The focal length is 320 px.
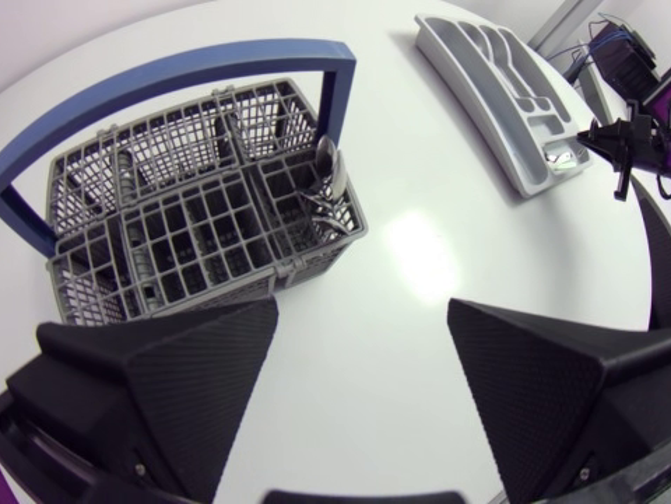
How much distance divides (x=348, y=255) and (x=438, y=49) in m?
0.372

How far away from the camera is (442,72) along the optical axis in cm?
43.9

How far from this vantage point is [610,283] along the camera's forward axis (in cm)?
41.9

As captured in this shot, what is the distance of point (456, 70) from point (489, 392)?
47.3 centimetres

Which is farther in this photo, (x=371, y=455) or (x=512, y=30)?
(x=512, y=30)

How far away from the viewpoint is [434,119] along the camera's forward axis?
16.39 inches

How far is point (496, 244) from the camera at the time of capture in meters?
0.377

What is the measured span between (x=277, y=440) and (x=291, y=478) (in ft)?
0.145

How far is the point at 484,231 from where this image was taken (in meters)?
0.377

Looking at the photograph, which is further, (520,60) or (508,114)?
(520,60)

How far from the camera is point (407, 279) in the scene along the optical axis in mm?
335

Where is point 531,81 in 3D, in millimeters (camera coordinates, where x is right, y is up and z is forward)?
(413, 357, 505)

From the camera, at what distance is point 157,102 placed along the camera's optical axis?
0.330m

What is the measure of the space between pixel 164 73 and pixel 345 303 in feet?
0.853

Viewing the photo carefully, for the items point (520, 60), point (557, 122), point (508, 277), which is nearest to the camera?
point (508, 277)

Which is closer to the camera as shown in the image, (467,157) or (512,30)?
(467,157)

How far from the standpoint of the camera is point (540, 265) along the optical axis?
0.385 metres

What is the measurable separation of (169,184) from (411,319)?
10.28 inches

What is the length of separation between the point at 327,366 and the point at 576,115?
78.5 centimetres

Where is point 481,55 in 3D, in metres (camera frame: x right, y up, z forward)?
(0.246, 0.335, 0.423)

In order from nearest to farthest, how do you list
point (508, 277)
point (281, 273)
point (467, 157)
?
point (281, 273) < point (508, 277) < point (467, 157)

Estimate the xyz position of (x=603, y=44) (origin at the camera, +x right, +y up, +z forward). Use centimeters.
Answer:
(102.3, 78.9, 68.2)

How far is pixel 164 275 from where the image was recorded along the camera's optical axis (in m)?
0.171
